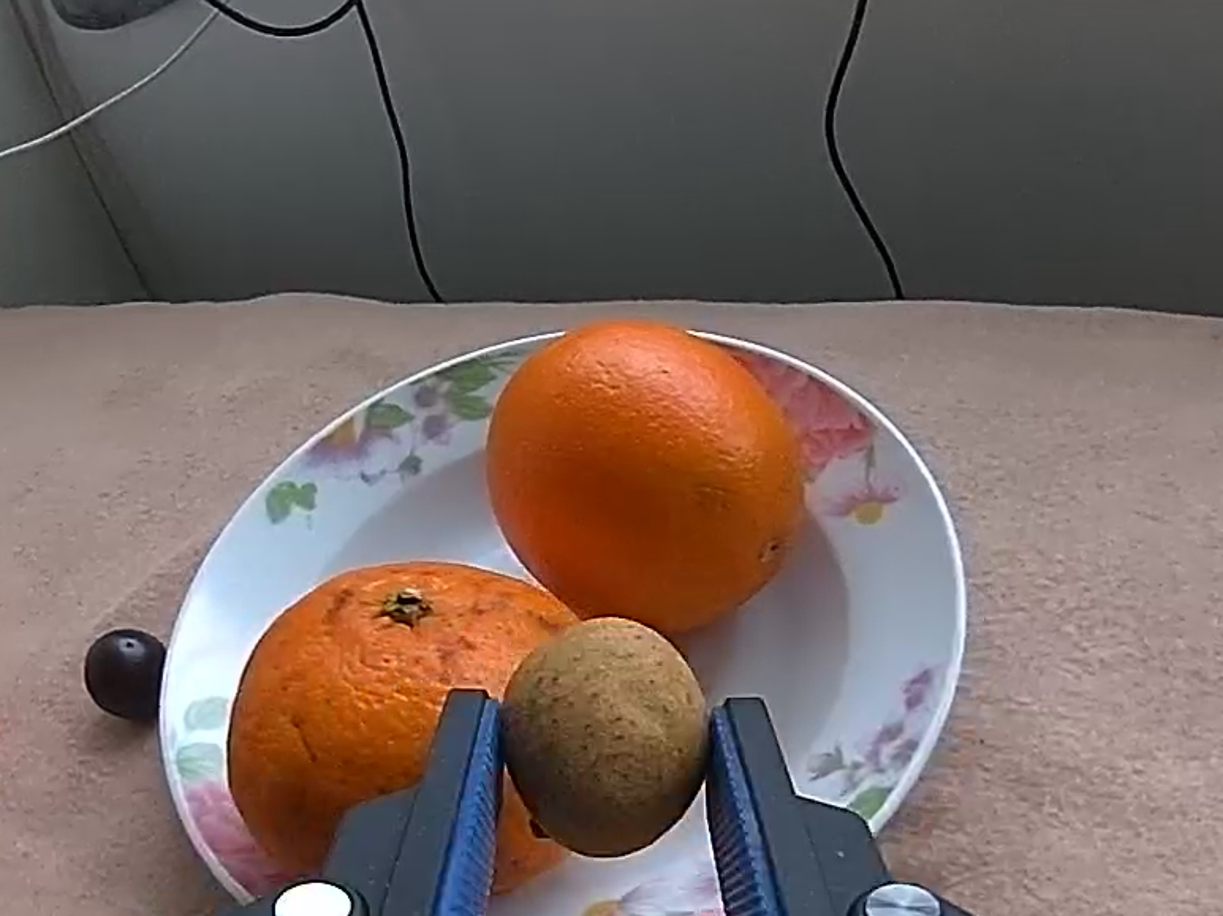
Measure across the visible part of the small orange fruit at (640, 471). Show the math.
Actual size ≈ 6.9 cm
Endpoints: (541, 348), (743, 600)
Size in pixels = sqrt((743 - 541)^2 + (600 - 348)^2) = 323 px
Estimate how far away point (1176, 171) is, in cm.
35.9
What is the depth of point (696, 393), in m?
0.20
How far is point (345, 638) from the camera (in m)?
0.16
